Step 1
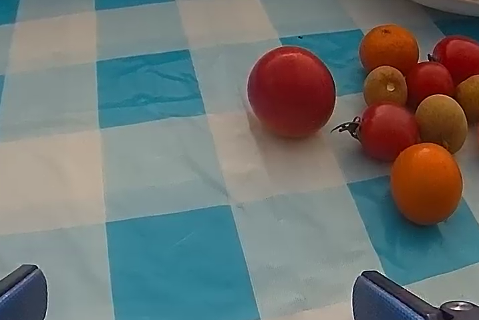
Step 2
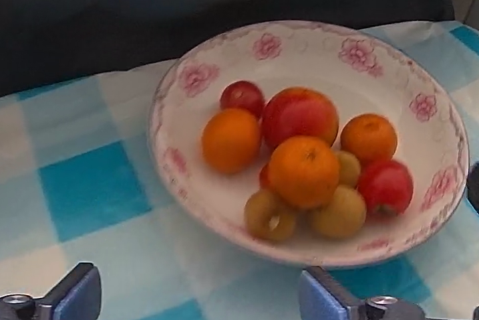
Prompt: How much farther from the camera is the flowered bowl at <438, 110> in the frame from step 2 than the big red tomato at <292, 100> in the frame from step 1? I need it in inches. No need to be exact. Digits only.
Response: 2

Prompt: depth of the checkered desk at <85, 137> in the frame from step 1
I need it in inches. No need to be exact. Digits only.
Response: 10

